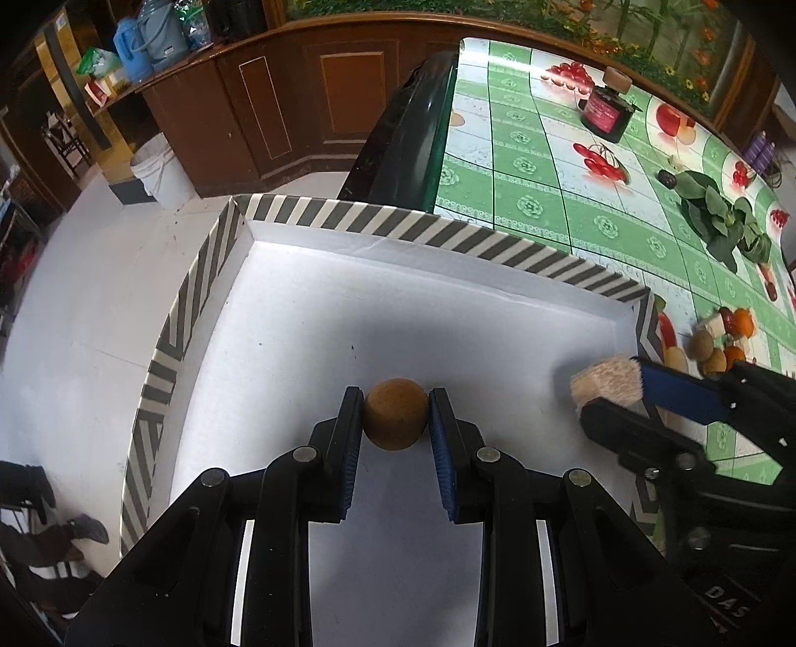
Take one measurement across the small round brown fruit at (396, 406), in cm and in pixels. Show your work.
Actual size ≈ 2.9 cm
Edge pixels: (396, 377), (396, 451)
Size in the image = 451 - 377 = 74 px
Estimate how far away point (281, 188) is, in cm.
124.1
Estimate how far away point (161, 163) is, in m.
0.986
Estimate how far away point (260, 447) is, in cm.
11.7
